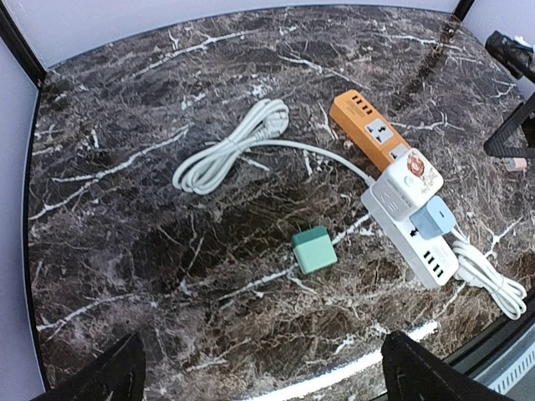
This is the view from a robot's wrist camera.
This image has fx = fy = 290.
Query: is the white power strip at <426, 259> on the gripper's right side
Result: yes
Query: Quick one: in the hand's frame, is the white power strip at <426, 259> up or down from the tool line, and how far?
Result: down by 102 mm
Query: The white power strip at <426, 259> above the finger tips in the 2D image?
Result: yes
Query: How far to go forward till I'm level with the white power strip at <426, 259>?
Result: 189 mm
